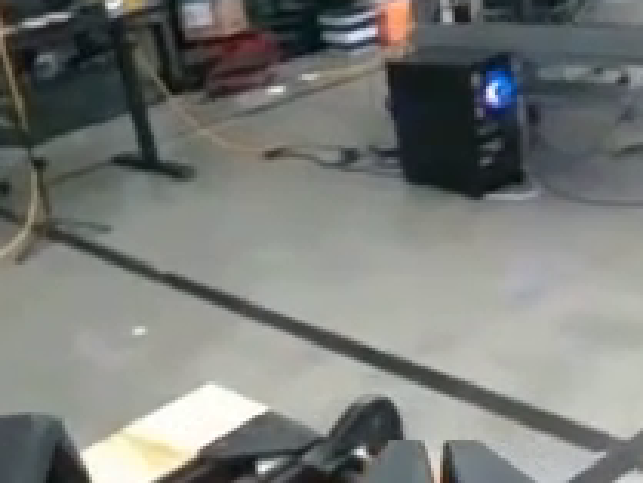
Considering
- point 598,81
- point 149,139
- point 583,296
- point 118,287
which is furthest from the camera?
point 149,139

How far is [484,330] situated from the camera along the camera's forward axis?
2692 millimetres

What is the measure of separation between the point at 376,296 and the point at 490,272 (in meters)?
0.358

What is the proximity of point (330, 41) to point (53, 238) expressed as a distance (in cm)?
241.7

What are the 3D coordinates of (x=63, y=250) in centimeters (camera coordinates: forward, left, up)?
(404.4, 102.6, -4.3)

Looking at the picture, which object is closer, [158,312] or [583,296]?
[583,296]

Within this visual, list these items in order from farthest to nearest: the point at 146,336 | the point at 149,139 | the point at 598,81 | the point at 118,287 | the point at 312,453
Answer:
the point at 149,139, the point at 598,81, the point at 118,287, the point at 146,336, the point at 312,453

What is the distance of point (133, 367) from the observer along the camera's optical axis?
9.511ft

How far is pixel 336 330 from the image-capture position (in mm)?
2870

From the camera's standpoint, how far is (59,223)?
4338mm

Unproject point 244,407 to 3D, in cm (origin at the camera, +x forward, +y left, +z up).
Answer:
(74.0, 5.6, -12.4)

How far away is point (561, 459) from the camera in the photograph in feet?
6.779

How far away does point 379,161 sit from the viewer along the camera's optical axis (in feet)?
14.153

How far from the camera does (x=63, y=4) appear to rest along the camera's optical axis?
15.856 feet

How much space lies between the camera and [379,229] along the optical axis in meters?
3.601

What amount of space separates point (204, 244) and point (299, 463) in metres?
3.183

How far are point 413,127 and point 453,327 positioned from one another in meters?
1.278

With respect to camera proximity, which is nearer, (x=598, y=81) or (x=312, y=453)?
(x=312, y=453)

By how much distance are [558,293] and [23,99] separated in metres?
2.930

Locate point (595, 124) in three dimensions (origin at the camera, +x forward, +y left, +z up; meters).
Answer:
(3.915, -1.068, 0.450)

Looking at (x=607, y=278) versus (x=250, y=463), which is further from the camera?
(x=607, y=278)

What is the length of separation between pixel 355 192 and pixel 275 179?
48.0cm

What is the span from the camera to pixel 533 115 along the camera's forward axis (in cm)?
401.2
